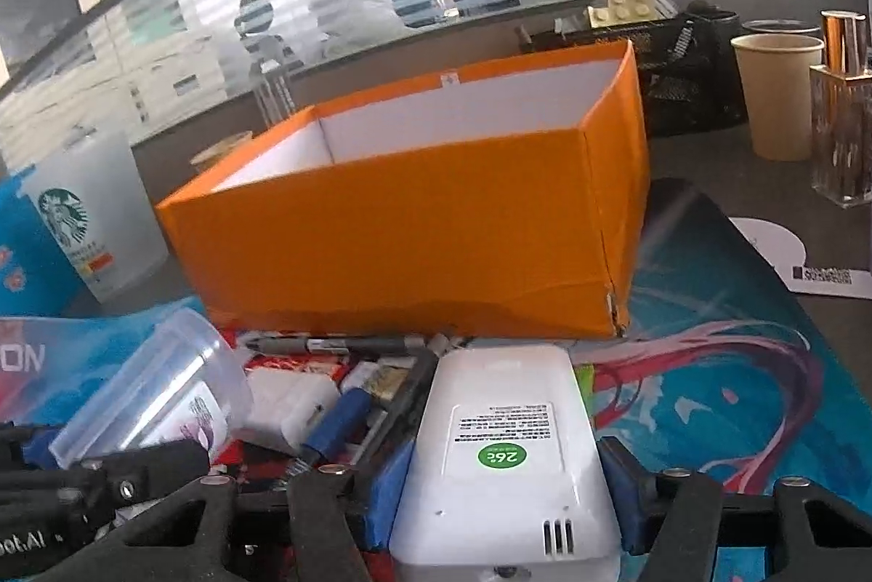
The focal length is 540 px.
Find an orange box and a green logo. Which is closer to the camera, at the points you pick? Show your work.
Orange box: at (475, 200), depth ~ 22.3 cm
Green logo: at (503, 452), depth ~ 12.1 cm
Comparison: 12.1 < 22.3
Closer to the camera: green logo
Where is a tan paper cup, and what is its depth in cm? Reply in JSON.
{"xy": [774, 62], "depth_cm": 32.2}
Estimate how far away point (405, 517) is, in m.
0.105
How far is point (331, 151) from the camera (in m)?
0.464
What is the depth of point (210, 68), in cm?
55.0
